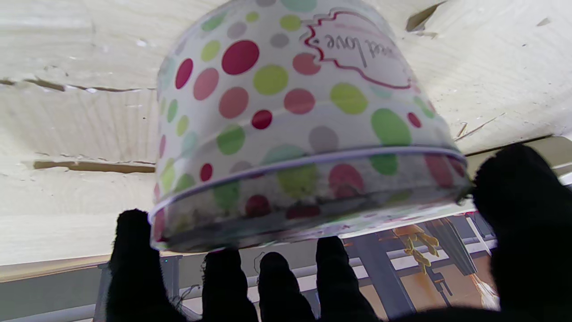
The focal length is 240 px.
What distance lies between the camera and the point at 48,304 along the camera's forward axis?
0.35 metres

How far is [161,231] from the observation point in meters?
0.07

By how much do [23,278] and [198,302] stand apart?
0.26 meters

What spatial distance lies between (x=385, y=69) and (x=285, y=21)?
0.117 feet

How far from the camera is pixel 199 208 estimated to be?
0.06 metres

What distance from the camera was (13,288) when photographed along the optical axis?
0.35m

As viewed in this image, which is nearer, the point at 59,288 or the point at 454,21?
the point at 454,21

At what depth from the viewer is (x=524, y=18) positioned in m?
0.12

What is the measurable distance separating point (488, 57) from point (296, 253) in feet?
1.56

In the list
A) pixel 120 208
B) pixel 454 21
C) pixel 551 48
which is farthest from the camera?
pixel 120 208

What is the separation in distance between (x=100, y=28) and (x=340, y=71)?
8.9 centimetres

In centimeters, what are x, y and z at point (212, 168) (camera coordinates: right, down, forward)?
(-1.8, 0.2, 6.5)

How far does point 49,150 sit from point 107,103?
0.06 meters

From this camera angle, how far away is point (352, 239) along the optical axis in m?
0.60

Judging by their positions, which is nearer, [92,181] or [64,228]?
[92,181]

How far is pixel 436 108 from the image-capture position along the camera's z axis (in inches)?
7.18

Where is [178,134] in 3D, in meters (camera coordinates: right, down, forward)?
(-0.033, -0.008, 0.079)

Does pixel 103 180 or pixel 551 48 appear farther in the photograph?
pixel 103 180

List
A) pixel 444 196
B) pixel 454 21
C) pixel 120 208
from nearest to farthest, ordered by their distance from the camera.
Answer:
pixel 444 196
pixel 454 21
pixel 120 208

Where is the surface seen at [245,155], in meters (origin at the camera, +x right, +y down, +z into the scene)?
(-0.009, -0.001, 0.062)

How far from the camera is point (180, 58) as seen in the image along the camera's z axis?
3.67 inches

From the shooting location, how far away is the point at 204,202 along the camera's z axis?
6.3 centimetres

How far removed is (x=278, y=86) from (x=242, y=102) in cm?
1.1
